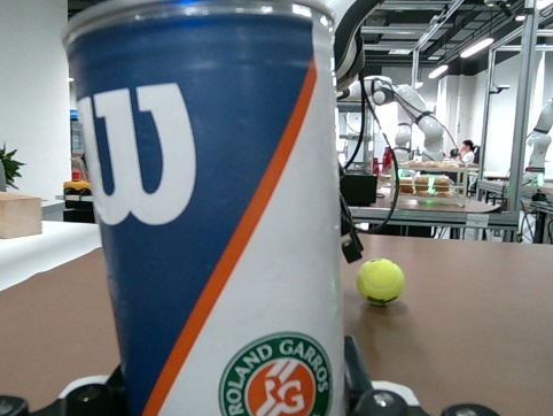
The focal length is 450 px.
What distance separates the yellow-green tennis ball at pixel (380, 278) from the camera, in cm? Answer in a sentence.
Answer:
Along the camera's viewing axis, the yellow-green tennis ball at pixel (380, 278) is 62.7 cm out.
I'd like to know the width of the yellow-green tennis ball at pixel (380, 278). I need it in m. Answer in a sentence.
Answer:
The estimated width of the yellow-green tennis ball at pixel (380, 278) is 0.066 m.
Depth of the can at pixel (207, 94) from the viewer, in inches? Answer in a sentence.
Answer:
Measured from the camera, the can at pixel (207, 94) is 3.6 in away.
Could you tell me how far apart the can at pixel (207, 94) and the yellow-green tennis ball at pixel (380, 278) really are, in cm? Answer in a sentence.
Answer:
The straight-line distance between the can at pixel (207, 94) and the yellow-green tennis ball at pixel (380, 278) is 57.3 cm.
